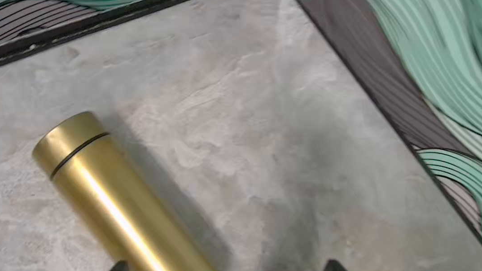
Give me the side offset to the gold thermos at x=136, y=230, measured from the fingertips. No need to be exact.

That's 8 cm to the left.

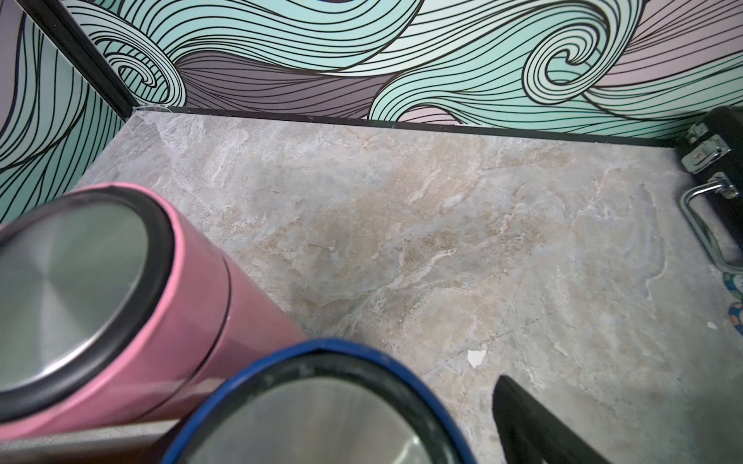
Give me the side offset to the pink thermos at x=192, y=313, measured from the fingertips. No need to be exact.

That's 5 cm to the left.

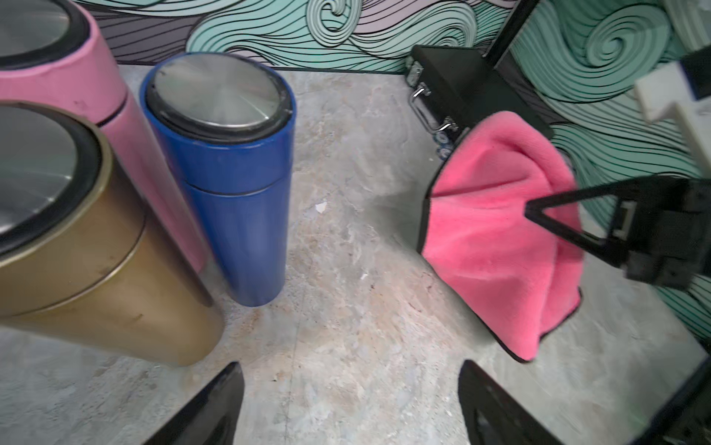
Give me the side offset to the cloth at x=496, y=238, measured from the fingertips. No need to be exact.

That's 16 cm to the right.

